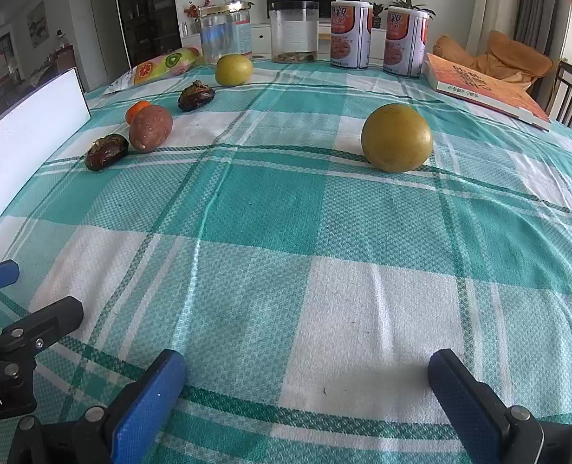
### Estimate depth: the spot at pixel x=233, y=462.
0.076 m

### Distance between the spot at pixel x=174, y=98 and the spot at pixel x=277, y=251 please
0.317 m

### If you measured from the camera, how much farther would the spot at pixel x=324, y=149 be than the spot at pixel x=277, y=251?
0.066 m

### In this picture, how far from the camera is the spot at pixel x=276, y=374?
0.100 m

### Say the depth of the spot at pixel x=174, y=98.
0.343 m

